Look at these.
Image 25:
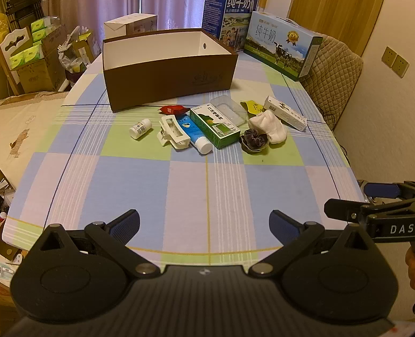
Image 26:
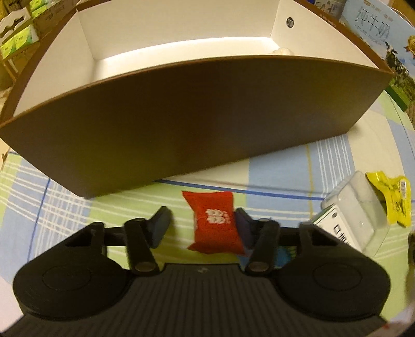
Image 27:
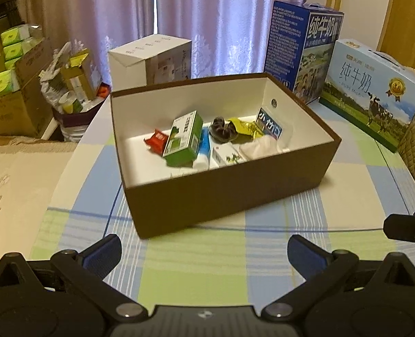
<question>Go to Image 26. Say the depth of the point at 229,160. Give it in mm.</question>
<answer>187 mm.</answer>
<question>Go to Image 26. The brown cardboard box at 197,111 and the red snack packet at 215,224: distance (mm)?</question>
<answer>Looks like 90 mm.</answer>
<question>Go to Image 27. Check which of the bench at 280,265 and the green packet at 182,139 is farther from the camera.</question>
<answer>Looks like the green packet.</answer>
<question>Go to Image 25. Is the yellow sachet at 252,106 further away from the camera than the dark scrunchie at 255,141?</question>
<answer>Yes.</answer>
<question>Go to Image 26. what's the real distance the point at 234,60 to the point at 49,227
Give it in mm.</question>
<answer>Around 230 mm.</answer>
